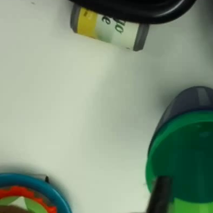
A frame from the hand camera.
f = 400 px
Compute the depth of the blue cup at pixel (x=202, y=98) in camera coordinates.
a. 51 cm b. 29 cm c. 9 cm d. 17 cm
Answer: b
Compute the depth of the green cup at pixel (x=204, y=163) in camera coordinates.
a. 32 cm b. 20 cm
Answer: a
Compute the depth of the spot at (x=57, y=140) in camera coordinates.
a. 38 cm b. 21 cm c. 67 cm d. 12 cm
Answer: a
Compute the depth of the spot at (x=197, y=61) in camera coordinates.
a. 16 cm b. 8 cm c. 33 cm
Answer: c
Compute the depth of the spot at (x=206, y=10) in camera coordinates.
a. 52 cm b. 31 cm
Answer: b
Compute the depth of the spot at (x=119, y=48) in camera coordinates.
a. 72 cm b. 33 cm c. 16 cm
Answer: b
